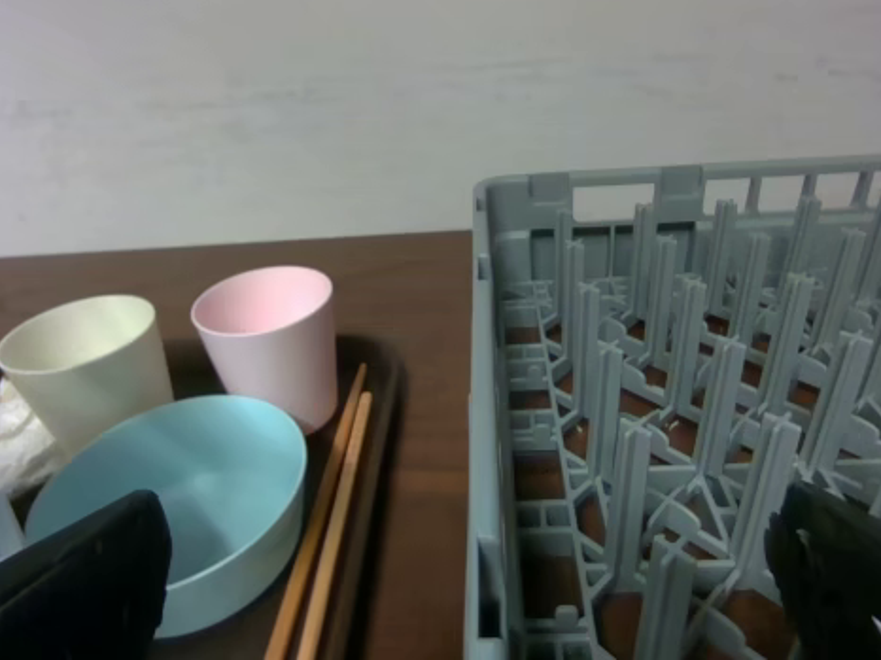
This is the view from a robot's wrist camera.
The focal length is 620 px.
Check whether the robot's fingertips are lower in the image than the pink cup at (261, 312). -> Yes
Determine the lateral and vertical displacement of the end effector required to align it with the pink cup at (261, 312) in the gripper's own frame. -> Left by 12.3 centimeters / down by 8.2 centimeters
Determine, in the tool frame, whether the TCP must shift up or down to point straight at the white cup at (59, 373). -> Down
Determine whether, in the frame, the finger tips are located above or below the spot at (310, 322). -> Below
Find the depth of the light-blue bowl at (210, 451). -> About 33.4 centimeters
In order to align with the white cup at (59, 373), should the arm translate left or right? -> Left
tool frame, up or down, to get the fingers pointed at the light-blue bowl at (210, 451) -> Down
